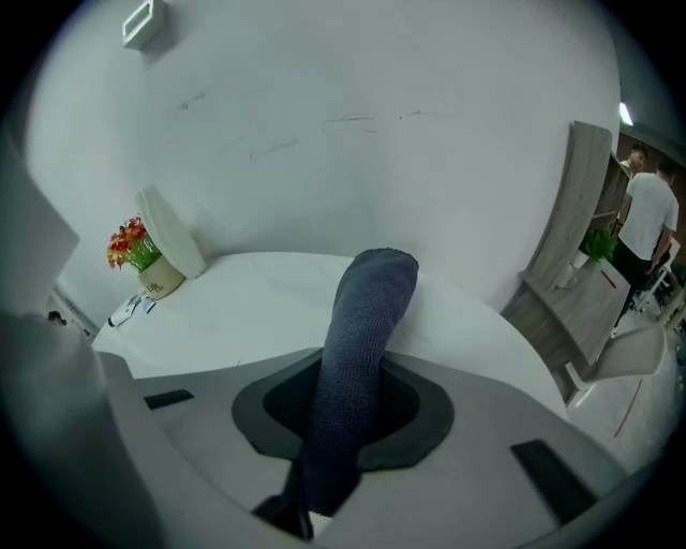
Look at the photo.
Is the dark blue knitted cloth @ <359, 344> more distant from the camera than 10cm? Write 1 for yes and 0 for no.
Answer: 0
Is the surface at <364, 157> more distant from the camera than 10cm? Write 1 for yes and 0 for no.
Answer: 1
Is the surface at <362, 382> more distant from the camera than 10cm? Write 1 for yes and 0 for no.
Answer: 0
